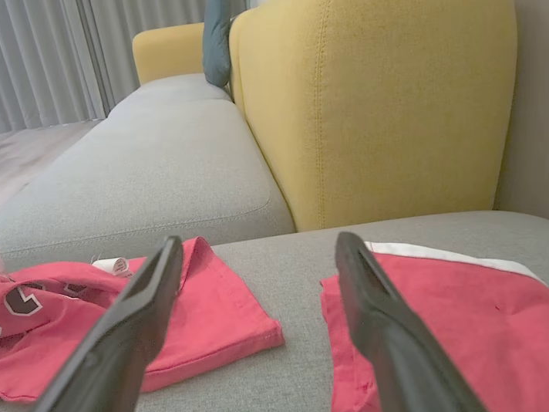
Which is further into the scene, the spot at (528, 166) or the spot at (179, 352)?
spot at (528, 166)

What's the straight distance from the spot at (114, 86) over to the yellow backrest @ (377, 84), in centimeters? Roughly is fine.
345

